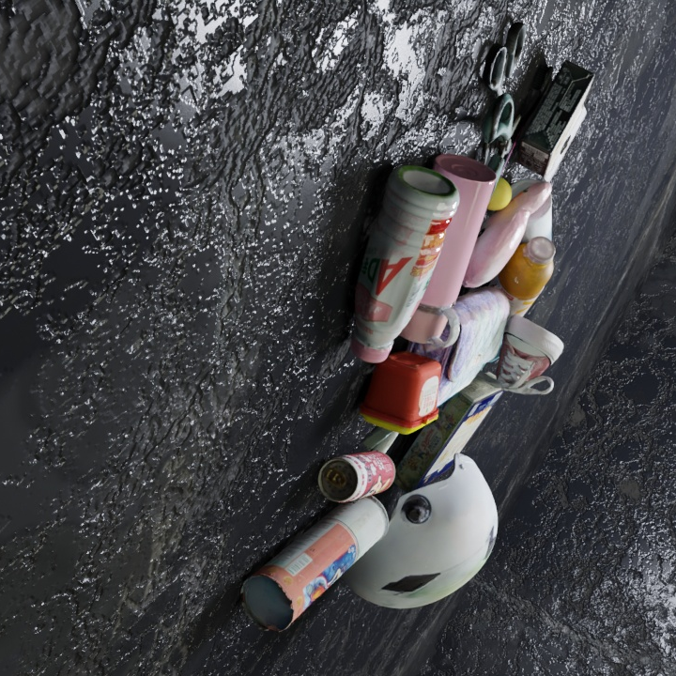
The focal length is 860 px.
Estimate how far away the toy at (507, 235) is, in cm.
106.8
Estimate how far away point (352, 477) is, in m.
1.01
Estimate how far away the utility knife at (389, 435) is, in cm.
114.5
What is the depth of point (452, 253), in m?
0.86
